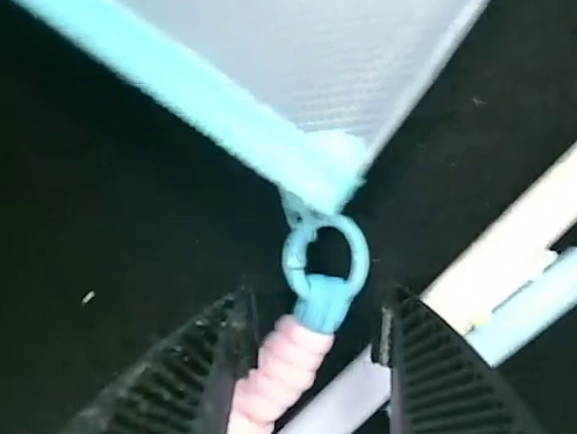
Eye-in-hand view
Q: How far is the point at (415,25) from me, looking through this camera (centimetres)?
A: 13.4
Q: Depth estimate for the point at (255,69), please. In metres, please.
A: 0.134
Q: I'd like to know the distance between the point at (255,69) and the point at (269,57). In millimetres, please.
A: 5
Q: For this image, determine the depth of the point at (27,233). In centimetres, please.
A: 13.9
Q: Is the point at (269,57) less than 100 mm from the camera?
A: No.
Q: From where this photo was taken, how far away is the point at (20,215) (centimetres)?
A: 13.8
